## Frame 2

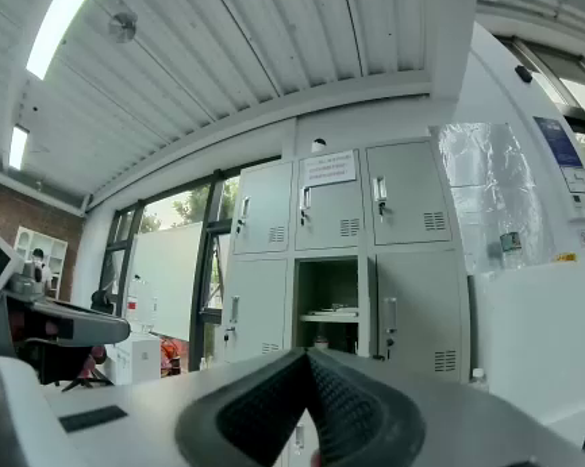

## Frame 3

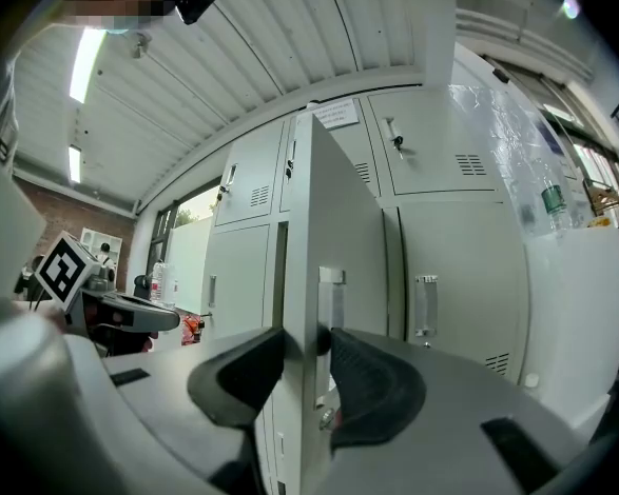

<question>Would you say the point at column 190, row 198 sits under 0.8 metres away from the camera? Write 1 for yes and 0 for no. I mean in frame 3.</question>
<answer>0</answer>
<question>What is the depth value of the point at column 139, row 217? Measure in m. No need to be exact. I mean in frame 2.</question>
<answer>2.6 metres.</answer>
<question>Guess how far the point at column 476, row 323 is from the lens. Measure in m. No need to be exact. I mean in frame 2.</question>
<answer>0.4 metres.</answer>
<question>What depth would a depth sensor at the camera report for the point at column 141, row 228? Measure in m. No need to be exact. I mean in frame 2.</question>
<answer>2.5 metres.</answer>
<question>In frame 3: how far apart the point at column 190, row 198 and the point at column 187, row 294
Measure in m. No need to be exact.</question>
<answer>1.5 metres.</answer>
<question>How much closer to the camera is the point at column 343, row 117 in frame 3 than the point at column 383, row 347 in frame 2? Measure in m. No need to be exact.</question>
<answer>0.1 metres.</answer>
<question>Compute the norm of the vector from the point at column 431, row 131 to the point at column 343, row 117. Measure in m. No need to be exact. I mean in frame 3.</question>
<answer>0.3 metres.</answer>
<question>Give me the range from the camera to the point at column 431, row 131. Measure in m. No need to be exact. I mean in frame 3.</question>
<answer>0.3 metres.</answer>
